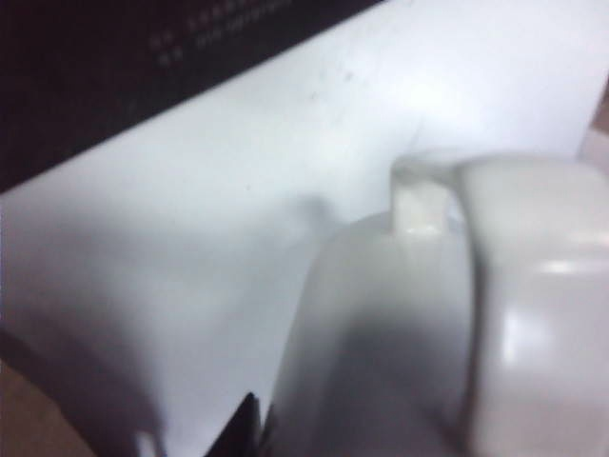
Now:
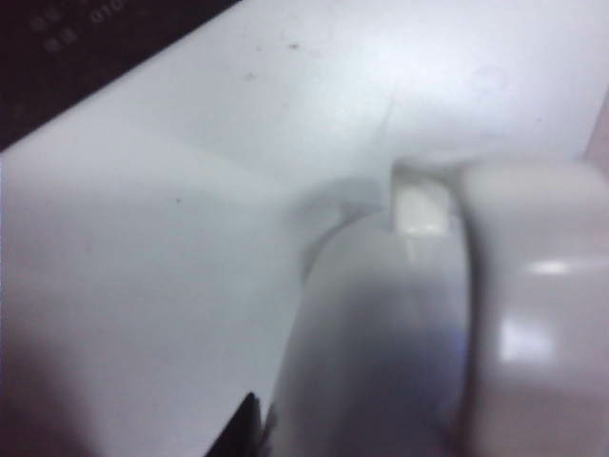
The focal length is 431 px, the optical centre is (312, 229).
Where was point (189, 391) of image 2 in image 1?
[241, 346]
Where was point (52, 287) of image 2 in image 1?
[140, 250]
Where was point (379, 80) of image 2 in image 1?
[409, 105]
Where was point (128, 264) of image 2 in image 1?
[203, 236]
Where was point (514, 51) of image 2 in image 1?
[511, 92]
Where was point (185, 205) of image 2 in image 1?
[252, 191]
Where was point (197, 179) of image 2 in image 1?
[263, 172]
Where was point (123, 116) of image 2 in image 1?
[211, 118]
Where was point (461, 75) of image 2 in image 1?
[471, 107]
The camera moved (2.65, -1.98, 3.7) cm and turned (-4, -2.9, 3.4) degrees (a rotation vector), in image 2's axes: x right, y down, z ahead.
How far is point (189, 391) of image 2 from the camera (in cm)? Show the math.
Same point in image 1: (241, 346)
Lens distortion: small
With the camera's turn undone = (241, 346) rotated by (4, 2.9, -3.4) degrees = (270, 317)
Parallax in x = 270 − 189 = 81 px
Pixels from centre = 270 − 312 = -42 px
Depth = (focal length × move right − pixels from centre × move ahead) ÷ parallax = (431 × 2.65 − (-42) × 3.7) ÷ 81 = (1142.15 − (-155.4)) ÷ 81 = 1297.55 ÷ 81 = 16.0 cm
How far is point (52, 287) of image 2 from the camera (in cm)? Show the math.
Same point in image 1: (140, 250)
Lens distortion: small
With the camera's turn undone = (140, 250) rotated by (4, 2.9, -3.4) degrees = (166, 229)
Parallax in x = 166 − 52 = 114 px
Pixels from centre = 166 − 312 = -146 px
Depth = (focal length × move right − pixels from centre × move ahead) ÷ parallax = (431 × 2.65 − (-146) × 3.7) ÷ 114 = (1142.15 − (-540.2)) ÷ 114 = 1682.35 ÷ 114 = 14.8 cm
